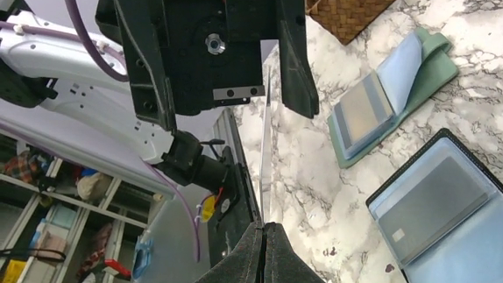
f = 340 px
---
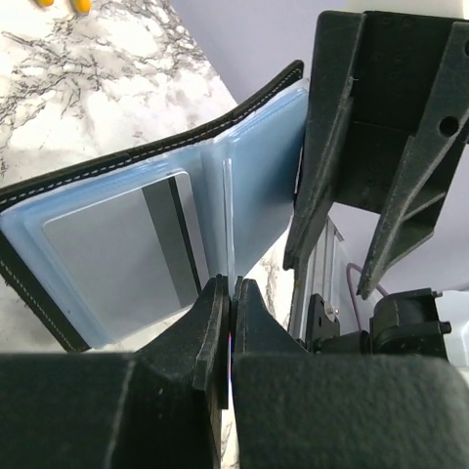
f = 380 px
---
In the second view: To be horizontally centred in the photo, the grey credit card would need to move right.
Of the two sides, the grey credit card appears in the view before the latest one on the right.
